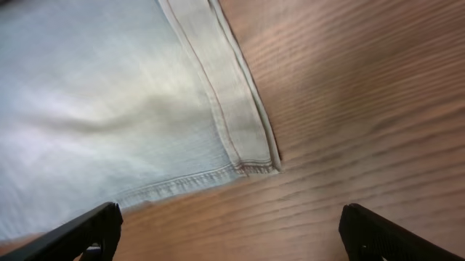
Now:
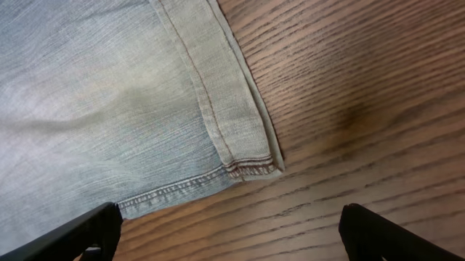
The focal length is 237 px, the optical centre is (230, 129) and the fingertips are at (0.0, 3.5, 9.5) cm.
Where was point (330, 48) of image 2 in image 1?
[325, 68]
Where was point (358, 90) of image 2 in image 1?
[346, 103]
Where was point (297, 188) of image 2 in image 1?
[295, 178]
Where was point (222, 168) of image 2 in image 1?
[231, 166]
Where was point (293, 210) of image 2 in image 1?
[292, 196]
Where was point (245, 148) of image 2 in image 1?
[250, 152]
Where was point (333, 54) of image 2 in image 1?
[326, 72]
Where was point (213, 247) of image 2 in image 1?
[226, 224]
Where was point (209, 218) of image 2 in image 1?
[223, 201]
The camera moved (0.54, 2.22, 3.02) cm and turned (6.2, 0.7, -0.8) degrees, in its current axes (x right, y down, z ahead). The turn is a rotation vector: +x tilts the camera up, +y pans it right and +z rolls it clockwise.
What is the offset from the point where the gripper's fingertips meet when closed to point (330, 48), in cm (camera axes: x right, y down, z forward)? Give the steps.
Match in image 1: (325, 68)
Lens distortion: small
With the camera's turn undone = (325, 68) rotated by (-6.2, -0.7, 0.8) degrees = (320, 96)
Disparity in y = 96 − 48 = 48 px
Pixels from centre = 96 − 129 = -33 px
Depth = (focal length × move down − pixels from centre × move ahead) / disparity = (237 × 2.22 − (-33) × 3.02) / 48 = (526.14 − (-99.66)) / 48 = 625.8 / 48 = 13.0 cm
Right of the camera = (x − centre x) × depth / focal length = (330 − 230) × 13.0 / 237 = 5.5 cm
Down from the camera = (y − centre y) × depth / focal length = (48 − 129) × 13.0 / 237 = -4.4 cm
Offset = (right, down, depth) − fingertips = (5.5, -4.4, 13.0) − (0.0, 3.5, 9.5) = (5.5, -7.9, 3.5) cm
Between the fingers? no
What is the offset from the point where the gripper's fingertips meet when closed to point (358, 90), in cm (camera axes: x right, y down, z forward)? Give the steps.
Match in image 1: (346, 103)
Lens distortion: small
With the camera's turn undone = (346, 103) rotated by (-6.2, -0.7, 0.8) degrees = (342, 130)
Disparity in y = 130 − 90 = 40 px
Pixels from centre = 130 − 129 = 1 px
Depth = (focal length × move down − pixels from centre × move ahead) / disparity = (237 × 2.22 − 1 × 3.02) / 40 = (526.14 − 3.02) / 40 = 523.12 / 40 = 13.1 cm
Right of the camera = (x − centre x) × depth / focal length = (358 − 230) × 13.1 / 237 = 7.1 cm
Down from the camera = (y − centre y) × depth / focal length = (90 − 129) × 13.1 / 237 = -2.2 cm
Offset = (right, down, depth) − fingertips = (7.1, -2.2, 13.1) − (0.0, 3.5, 9.5) = (7.1, -5.7, 3.6) cm
Between the fingers? no
